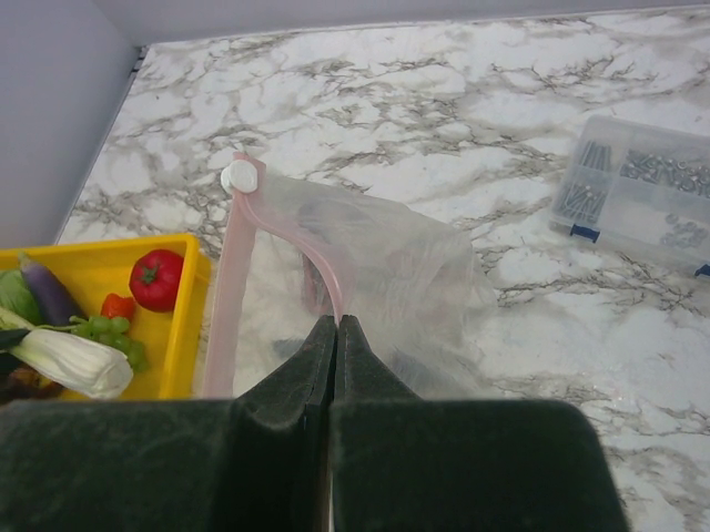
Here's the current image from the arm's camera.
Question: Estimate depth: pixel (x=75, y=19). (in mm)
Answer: 750mm

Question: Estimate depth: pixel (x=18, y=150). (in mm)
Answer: 686mm

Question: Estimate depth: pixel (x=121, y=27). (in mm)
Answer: 819mm

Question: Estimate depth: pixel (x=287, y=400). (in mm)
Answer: 78mm

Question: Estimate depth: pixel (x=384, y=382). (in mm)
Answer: 88mm

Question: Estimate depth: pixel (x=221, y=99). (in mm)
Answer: 718mm

